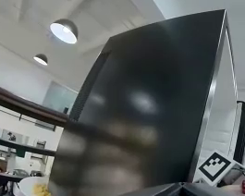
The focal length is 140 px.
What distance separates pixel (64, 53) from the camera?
12.4 ft
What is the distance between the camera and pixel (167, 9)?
4.4 ft
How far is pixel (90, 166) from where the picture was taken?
0.8 ft
